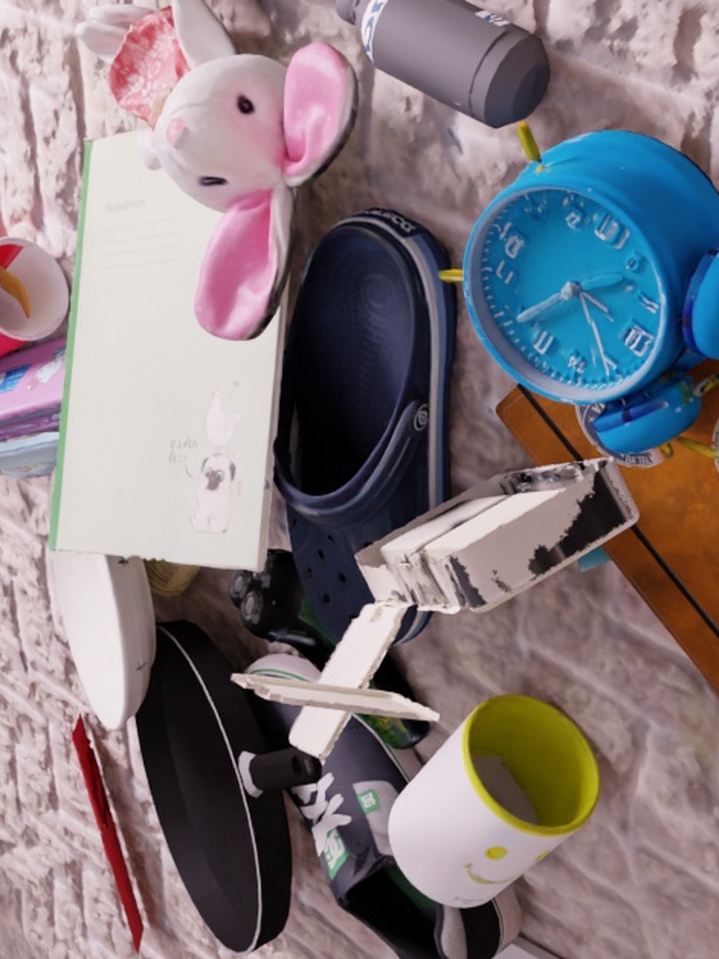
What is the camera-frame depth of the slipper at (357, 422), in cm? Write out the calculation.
Edges: (358, 213), (338, 638)
Actual size across the line of sight ≈ 22.9 cm
Apparent size = √((358 - 338)² + (638 - 213)²) = 425 px
Focal length ≈ 1400 px
Depth = focal length × actual size / apparent size = 1400 × 22.9 / 425 = 75.4 cm
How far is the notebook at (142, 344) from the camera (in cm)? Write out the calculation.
Edges: (139, 131), (100, 553)
Actual size across the line of sight ≈ 23.9 cm
Apparent size = √((139 - 100)² + (553 - 131)²) = 424 px
Depth = focal length × actual size / apparent size = 1400 × 23.9 / 424 = 78.9 cm
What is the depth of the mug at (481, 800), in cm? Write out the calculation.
Edges: (411, 885), (574, 722)
Actual size across the line of sight ≈ 12.9 cm
Apparent size = √((574 - 411)² + (885 - 722)²) = 231 px
Depth = focal length × actual size / apparent size = 1400 × 12.9 / 231 = 78.2 cm
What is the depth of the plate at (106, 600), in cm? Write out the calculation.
Edges: (55, 470), (136, 711)
Actual size across the line of sight ≈ 17.3 cm
Apparent size = √((136 - 55)² + (711 - 470)²) = 254 px
Depth = focal length × actual size / apparent size = 1400 × 17.3 / 254 = 95.4 cm
